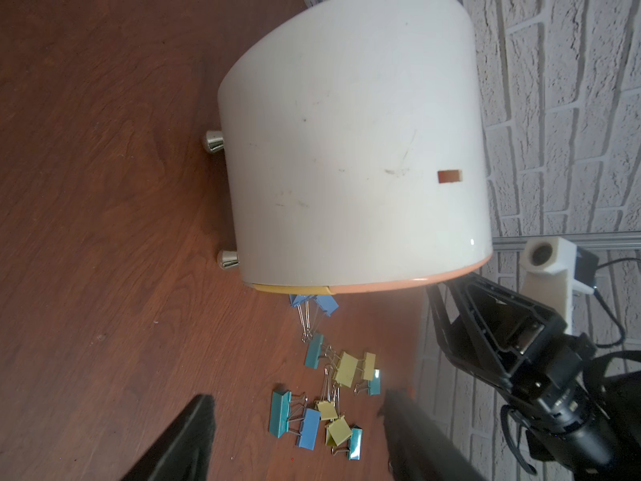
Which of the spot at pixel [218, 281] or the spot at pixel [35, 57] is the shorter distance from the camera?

Between the spot at pixel [218, 281] and the spot at pixel [35, 57], the one that comes first in depth is the spot at pixel [35, 57].

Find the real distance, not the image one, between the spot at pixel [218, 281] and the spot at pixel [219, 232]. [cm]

The distance separating the spot at pixel [218, 281] and the spot at pixel [219, 232] is roughly 5.3 centimeters.

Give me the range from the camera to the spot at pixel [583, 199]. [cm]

The spot at pixel [583, 199] is at a depth of 67.4 centimeters.

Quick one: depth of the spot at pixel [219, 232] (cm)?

Relative to the camera, the spot at pixel [219, 232] sits at a depth of 31.0 centimeters.

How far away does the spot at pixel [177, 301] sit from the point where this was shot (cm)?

The depth of the spot at pixel [177, 301] is 26.9 centimeters.

